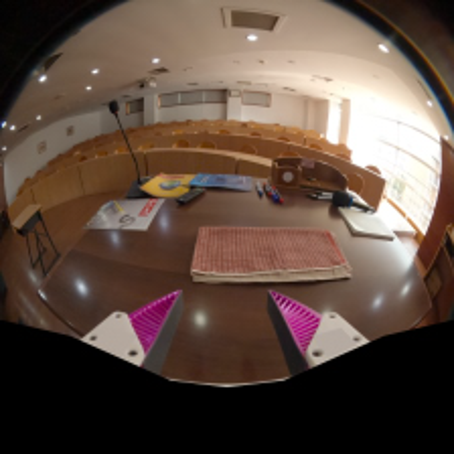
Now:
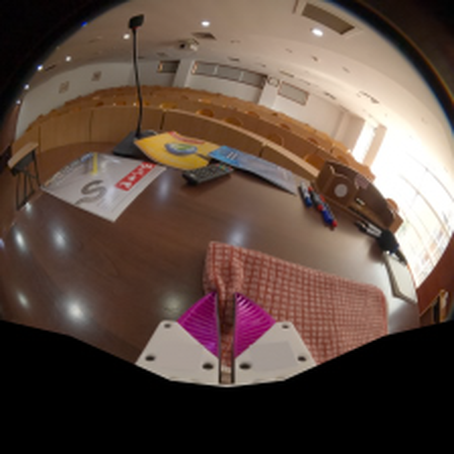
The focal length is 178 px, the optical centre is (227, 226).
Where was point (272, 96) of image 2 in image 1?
[238, 107]
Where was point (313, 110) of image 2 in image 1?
[279, 108]
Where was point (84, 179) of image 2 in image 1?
[116, 216]
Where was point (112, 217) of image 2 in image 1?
[144, 228]
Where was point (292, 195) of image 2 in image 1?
[250, 192]
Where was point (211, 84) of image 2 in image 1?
[179, 113]
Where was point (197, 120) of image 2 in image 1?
[176, 154]
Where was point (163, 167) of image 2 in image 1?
[162, 198]
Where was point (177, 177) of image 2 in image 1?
[172, 202]
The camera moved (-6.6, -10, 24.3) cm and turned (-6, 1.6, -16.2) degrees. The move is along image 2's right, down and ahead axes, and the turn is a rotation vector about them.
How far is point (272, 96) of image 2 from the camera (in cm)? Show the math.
In image 1: (238, 107)
Lens distortion: too large to triangulate
Depth ~ 500.5 cm
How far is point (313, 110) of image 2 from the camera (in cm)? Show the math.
In image 1: (279, 108)
Lens distortion: too large to triangulate
Depth ~ 500.9 cm
